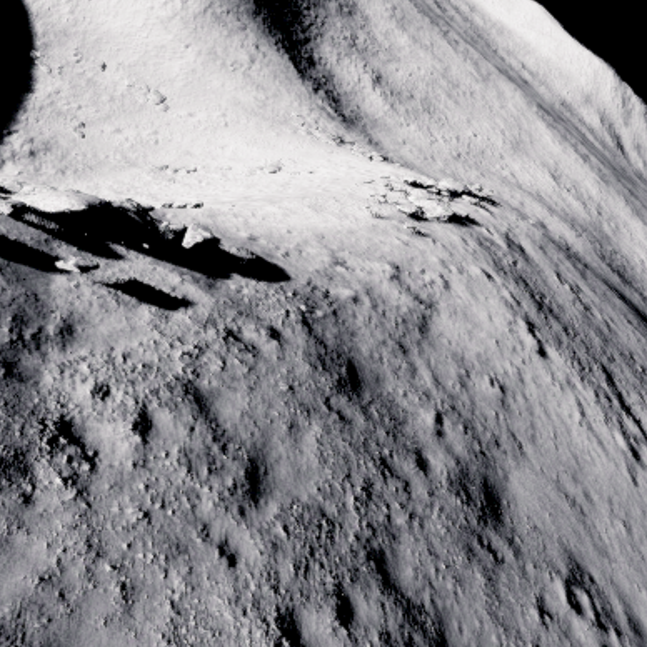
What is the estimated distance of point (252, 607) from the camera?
691cm

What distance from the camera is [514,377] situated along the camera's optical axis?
656 inches

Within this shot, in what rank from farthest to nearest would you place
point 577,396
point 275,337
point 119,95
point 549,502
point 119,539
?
point 119,95
point 577,396
point 549,502
point 275,337
point 119,539

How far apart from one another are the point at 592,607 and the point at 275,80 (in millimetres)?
67338

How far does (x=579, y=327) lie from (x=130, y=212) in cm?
2009

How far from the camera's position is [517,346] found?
18664 millimetres

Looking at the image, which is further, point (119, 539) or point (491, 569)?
point (491, 569)

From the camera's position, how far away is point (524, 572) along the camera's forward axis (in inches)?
407

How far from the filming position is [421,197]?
27.4 metres

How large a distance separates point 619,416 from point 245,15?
71.0 meters

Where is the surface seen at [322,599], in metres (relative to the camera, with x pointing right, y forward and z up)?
(-0.01, 7.54, -4.08)

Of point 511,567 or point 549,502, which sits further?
point 549,502

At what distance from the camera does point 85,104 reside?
5353 centimetres

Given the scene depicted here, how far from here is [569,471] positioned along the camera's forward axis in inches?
564

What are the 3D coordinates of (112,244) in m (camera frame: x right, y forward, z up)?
(-4.75, 12.34, 1.74)

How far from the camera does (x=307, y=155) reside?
4923 centimetres

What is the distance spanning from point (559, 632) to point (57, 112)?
5586 centimetres

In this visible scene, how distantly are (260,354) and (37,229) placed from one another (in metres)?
5.48

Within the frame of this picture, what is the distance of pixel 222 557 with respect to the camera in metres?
7.20

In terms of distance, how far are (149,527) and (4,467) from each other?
1.94 metres

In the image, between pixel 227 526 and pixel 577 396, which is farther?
pixel 577 396

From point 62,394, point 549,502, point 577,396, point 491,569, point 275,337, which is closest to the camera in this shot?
point 62,394

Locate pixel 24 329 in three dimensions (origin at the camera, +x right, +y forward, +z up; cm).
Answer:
(-491, 889, -13)
